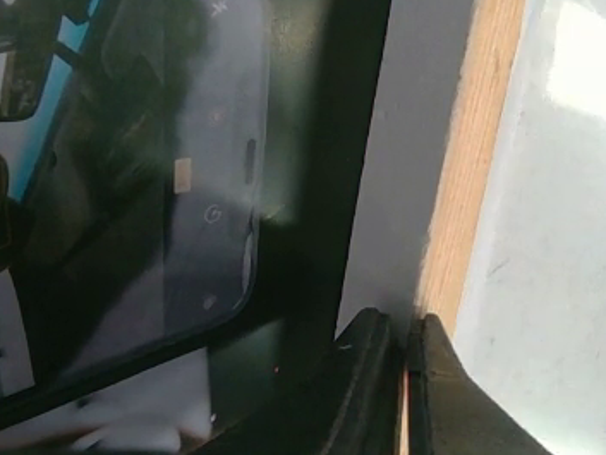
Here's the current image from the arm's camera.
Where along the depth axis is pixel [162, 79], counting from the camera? Around 12.0cm.
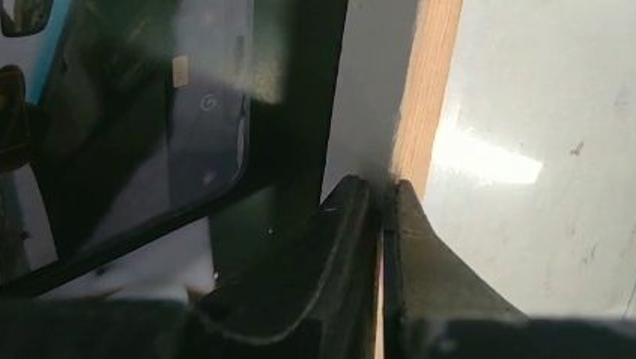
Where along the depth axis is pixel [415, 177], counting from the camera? Around 15.6cm.
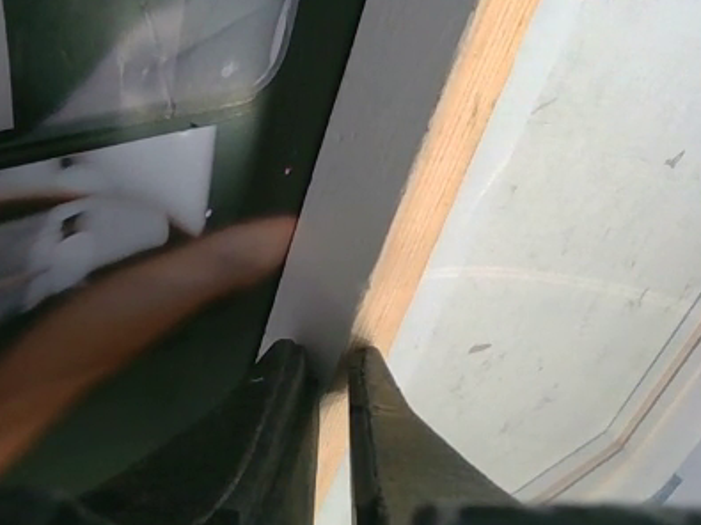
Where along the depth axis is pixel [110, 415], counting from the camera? Around 14.4cm.
